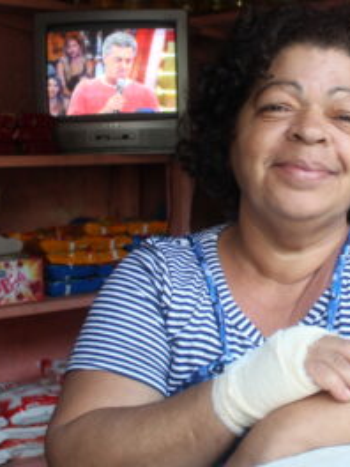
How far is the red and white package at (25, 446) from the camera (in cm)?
252.9
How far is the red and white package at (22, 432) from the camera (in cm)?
254.5
